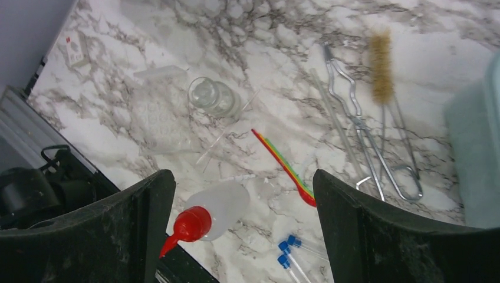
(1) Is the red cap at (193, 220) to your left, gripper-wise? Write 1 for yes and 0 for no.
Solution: 1
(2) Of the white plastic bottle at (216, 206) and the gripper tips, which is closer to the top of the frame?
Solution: the gripper tips
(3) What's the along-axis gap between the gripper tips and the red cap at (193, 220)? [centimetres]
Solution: 2.4
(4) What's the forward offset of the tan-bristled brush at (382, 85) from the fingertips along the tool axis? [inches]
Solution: 7.4
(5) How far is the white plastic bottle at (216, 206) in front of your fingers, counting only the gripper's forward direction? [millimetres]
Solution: 50
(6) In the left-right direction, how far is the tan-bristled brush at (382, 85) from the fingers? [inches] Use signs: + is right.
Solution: 7.0
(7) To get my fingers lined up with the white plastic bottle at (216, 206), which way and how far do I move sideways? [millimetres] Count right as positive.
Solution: -35
